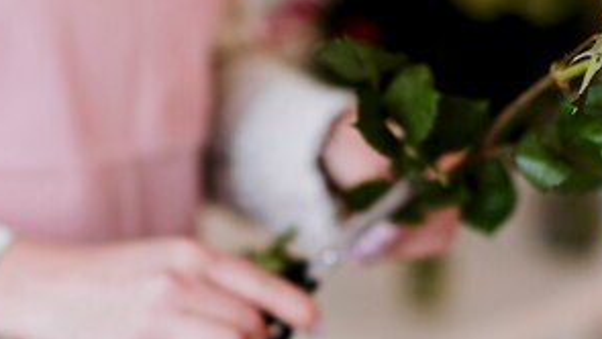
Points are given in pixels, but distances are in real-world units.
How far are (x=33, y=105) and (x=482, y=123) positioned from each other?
26 centimetres

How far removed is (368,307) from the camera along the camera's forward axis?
5.95 ft

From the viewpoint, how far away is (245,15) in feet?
3.94

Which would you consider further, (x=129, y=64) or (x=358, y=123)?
(x=129, y=64)

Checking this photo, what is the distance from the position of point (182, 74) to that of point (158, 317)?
242mm

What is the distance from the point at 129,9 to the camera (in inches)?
37.0

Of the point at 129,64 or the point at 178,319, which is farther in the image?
the point at 129,64

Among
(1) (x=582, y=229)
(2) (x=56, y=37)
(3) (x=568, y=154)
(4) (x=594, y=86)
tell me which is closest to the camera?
(4) (x=594, y=86)

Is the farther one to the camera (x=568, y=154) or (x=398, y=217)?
(x=398, y=217)

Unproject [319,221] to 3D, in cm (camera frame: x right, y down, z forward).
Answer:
(1, 3, 105)

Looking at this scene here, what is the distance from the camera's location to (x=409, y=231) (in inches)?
37.5

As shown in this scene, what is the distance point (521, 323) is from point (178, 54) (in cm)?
94

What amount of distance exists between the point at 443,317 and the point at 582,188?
1.03m

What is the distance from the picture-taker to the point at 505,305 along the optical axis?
1.88 metres

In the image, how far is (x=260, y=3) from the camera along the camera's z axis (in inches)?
75.8

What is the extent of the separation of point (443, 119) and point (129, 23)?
238 millimetres

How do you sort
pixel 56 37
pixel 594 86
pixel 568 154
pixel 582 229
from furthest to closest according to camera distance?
pixel 582 229
pixel 56 37
pixel 568 154
pixel 594 86

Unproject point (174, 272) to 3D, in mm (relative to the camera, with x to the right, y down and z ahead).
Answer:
(-64, 52, 806)

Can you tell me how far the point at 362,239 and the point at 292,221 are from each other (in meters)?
0.16

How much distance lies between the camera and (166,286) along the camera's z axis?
0.80m

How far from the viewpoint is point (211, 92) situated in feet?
3.72

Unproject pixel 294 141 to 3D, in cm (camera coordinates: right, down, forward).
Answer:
(0, -2, 106)

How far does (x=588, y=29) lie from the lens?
1934 mm
